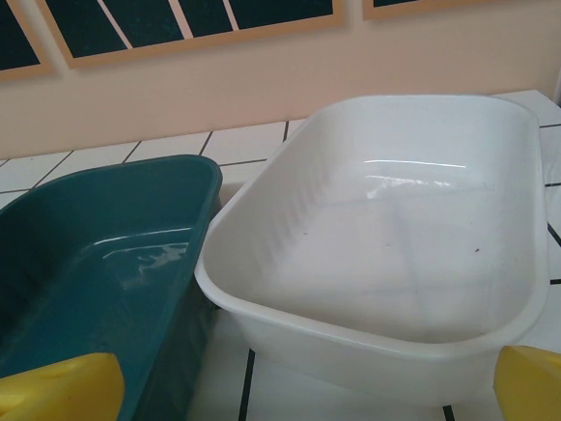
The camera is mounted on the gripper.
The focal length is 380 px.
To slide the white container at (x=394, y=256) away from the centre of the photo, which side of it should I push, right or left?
left
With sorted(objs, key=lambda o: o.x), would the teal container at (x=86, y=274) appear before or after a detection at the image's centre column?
before
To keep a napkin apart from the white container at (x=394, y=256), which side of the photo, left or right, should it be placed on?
left
